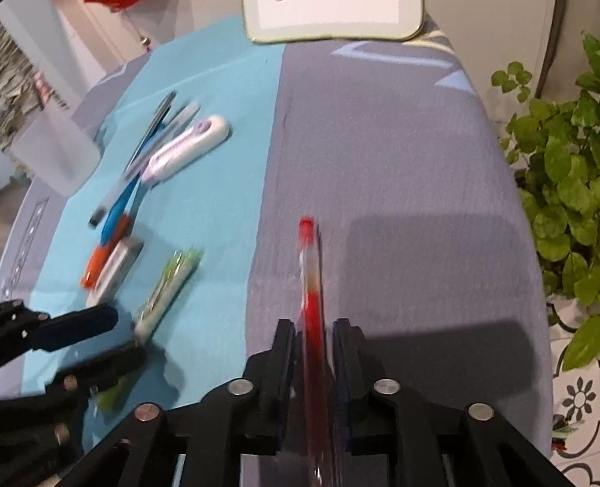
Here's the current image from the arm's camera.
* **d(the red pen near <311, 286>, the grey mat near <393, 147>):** 10 cm
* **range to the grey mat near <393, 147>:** 18 cm
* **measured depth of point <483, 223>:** 14 cm
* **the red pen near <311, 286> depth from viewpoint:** 14 cm
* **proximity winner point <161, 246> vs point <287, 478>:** point <287, 478>
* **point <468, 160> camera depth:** 16 cm
